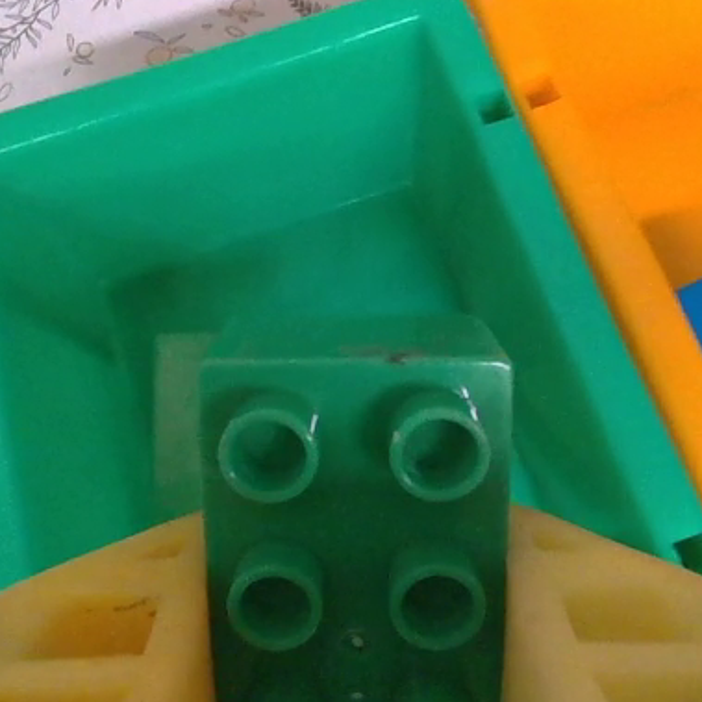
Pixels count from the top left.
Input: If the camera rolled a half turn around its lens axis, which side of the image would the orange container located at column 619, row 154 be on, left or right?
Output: left
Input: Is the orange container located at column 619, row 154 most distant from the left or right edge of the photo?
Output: left
